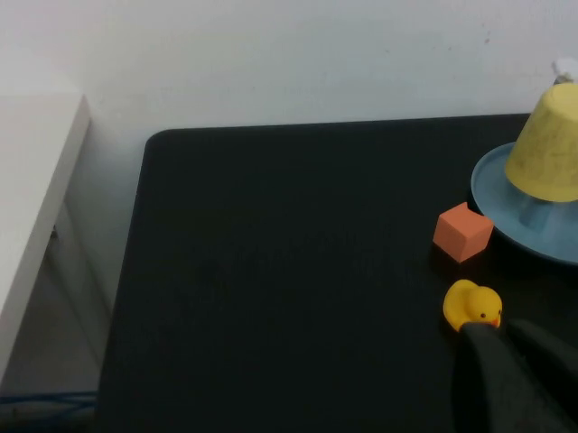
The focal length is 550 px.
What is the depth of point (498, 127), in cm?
73.7
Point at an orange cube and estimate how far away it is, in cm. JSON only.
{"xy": [462, 234], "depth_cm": 53.8}
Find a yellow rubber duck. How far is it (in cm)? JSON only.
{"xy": [468, 302], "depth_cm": 48.2}
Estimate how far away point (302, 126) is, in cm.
73.7
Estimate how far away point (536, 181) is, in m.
0.527
